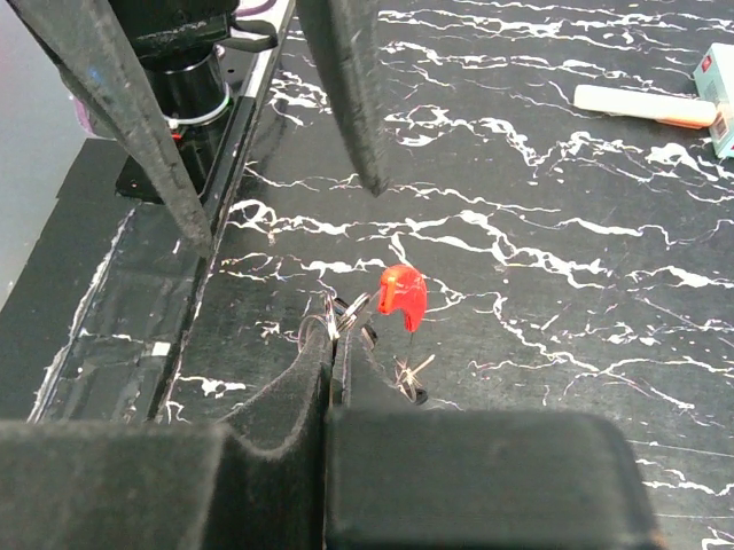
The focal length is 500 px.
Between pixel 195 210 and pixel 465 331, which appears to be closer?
pixel 195 210

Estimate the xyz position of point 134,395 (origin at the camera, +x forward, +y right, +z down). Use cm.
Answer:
(30.2, -14.3, 7.4)

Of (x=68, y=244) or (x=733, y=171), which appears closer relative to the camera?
(x=68, y=244)

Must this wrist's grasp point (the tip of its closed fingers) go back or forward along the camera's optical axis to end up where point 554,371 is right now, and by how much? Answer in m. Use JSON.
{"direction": "forward", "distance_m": 0.172}

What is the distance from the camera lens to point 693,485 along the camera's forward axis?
28.9cm

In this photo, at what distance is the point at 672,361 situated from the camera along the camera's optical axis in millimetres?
328

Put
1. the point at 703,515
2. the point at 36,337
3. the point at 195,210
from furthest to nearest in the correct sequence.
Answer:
the point at 36,337
the point at 703,515
the point at 195,210

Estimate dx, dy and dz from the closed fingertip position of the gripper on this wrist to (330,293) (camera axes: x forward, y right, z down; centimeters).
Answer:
(19.4, -1.6, -0.6)

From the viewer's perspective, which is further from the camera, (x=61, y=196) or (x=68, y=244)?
(x=61, y=196)

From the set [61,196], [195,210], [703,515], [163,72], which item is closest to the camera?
[195,210]

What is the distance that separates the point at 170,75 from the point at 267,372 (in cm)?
22.3

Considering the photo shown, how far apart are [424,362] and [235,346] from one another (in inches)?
4.83

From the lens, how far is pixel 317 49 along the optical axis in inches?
5.71

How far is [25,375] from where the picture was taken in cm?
30.3

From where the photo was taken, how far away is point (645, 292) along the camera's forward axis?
1.162 feet

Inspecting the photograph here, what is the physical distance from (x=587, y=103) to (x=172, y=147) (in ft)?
1.389

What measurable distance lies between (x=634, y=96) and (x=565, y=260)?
187 millimetres

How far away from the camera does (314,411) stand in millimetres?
82

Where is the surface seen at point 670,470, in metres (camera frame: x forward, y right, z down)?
(0.292, 0.180, 0.116)

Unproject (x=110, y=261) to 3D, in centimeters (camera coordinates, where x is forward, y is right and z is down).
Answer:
(34.9, -18.2, -0.9)

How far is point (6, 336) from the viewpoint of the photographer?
316 mm

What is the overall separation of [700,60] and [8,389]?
2.127 ft

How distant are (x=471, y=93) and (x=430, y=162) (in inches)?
3.77

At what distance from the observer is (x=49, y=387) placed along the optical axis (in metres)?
0.301

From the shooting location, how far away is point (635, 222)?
38.6cm

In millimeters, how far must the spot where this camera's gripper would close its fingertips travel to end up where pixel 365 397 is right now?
61

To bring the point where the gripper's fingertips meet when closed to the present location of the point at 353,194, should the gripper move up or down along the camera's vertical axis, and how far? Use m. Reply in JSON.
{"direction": "up", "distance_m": 0.082}
